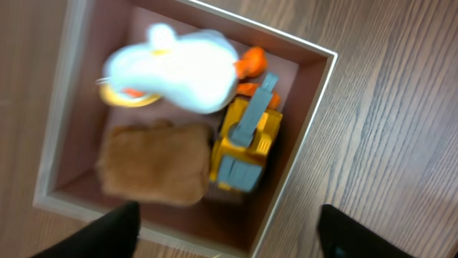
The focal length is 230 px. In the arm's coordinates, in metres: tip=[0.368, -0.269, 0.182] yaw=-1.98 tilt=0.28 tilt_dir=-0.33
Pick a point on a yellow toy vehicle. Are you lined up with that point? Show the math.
Yellow toy vehicle: pixel (250, 127)
Where the gripper would land: (232, 145)
Error right in the image ≈ 0.014 m
Error up in the image ≈ 0.017 m
Image right, in the arm's axes = (cos(yaw), sin(yaw)) = (cos(-1.98), sin(-1.98)) = (-0.398, -0.917)
Image up, in the arm's axes = (-sin(yaw), cos(yaw)) = (0.917, -0.398)
Move = error right * image right + error up * image up = 0.014 * (-0.398, -0.917) + 0.017 * (0.917, -0.398) = (0.010, -0.020) m
New position = tip + move = (0.368, -0.269) + (0.010, -0.020) = (0.378, -0.289) m
Length of the move = sqrt(0.010^2 + (-0.020)^2) = 0.022 m
Lined up (within 0.02 m)? 0.022 >= 0.02, so no
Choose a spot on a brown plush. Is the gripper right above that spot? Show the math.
Brown plush: pixel (153, 164)
Where the gripper would land: (232, 145)
Error right in the image ≈ -0.069 m
Error up in the image ≈ -0.016 m
Image right, in the arm's axes = (cos(yaw), sin(yaw)) = (cos(-1.98), sin(-1.98)) = (-0.398, -0.917)
Image up, in the arm's axes = (-sin(yaw), cos(yaw)) = (0.917, -0.398)
Move = error right * image right + error up * image up = -0.069 * (-0.398, -0.917) + (-0.016) * (0.917, -0.398) = (0.013, 0.070) m
New position = tip + move = (0.368, -0.269) + (0.013, 0.070) = (0.381, -0.199) m
Length of the move = sqrt(0.013^2 + 0.070^2) = 0.071 m
Lined up (within 0.02 m)? 0.071 >= 0.02, so no
